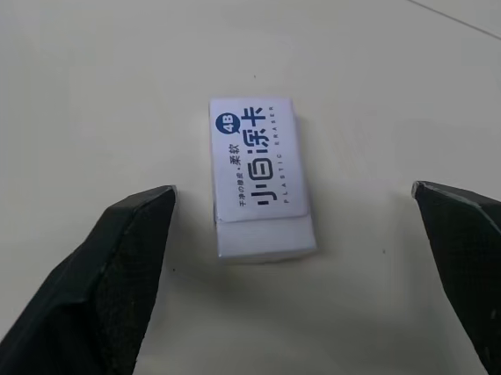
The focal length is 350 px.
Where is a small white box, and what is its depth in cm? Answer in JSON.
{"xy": [261, 205], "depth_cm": 10.0}
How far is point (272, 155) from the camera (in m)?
0.108
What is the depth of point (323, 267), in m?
0.105
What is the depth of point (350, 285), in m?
0.103
